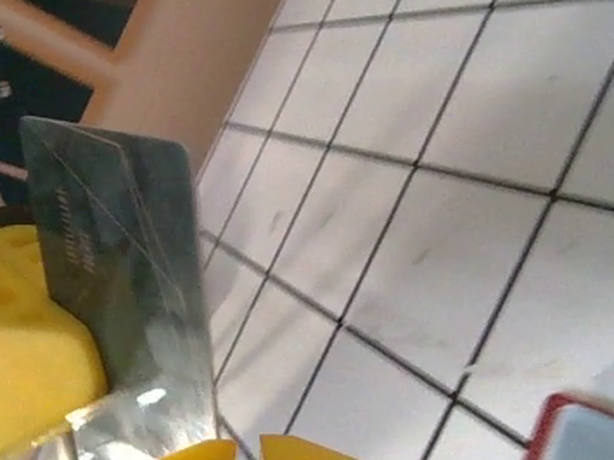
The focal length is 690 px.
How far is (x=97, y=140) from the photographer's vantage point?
0.107 m

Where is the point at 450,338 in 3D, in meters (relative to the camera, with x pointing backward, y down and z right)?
(-0.328, 0.050, 0.066)

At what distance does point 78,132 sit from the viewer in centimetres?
11.1

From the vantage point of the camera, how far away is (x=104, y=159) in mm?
107

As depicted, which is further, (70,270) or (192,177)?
(70,270)

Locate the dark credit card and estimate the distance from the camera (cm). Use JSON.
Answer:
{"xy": [111, 267], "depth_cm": 11.5}

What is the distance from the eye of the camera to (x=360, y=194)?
431mm

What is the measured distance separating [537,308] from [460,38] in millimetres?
184

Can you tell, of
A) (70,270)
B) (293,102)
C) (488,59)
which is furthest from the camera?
(293,102)

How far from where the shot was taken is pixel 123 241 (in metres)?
0.110

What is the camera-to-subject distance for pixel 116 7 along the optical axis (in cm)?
66.6

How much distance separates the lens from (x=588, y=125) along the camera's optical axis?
0.313 metres

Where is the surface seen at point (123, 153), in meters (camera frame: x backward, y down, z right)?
(-0.102, -0.012, -0.028)

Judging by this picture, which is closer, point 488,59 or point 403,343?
point 403,343

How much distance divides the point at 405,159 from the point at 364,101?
0.080 m

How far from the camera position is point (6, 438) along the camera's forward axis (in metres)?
0.129

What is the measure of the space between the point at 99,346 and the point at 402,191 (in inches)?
11.48

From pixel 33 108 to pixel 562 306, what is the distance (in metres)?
0.540
